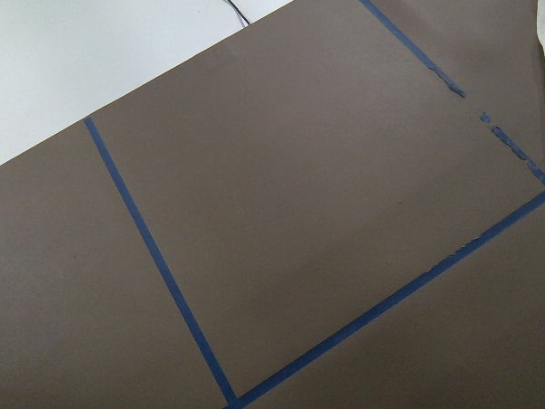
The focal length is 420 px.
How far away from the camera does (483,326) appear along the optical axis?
0.41 m

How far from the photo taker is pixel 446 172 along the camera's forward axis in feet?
1.53

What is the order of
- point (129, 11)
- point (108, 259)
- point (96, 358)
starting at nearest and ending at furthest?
point (96, 358), point (108, 259), point (129, 11)

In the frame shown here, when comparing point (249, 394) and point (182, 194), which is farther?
point (182, 194)

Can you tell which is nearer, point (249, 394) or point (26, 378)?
point (249, 394)

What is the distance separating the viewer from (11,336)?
459mm

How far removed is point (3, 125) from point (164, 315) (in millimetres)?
470

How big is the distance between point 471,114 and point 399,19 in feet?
0.54

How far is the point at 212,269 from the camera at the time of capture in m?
0.46

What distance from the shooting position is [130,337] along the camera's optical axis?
1.453ft

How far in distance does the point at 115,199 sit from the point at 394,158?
33.2cm

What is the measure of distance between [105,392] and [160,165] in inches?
10.05

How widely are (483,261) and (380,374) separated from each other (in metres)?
0.15

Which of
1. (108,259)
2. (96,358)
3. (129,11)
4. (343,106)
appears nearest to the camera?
(96,358)

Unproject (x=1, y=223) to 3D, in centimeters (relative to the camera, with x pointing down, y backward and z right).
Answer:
(2.2, -51.0, -32.8)

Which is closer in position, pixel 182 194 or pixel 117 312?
pixel 117 312

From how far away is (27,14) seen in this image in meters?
0.78

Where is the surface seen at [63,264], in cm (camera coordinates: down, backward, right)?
(6.9, -48.1, -23.8)

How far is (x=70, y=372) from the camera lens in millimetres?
437

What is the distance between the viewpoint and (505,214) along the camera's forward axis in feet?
1.46

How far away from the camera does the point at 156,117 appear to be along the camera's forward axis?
54.0 centimetres

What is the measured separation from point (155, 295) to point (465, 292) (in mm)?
322

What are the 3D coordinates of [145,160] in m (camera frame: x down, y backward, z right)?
(-0.054, -0.519, -0.157)
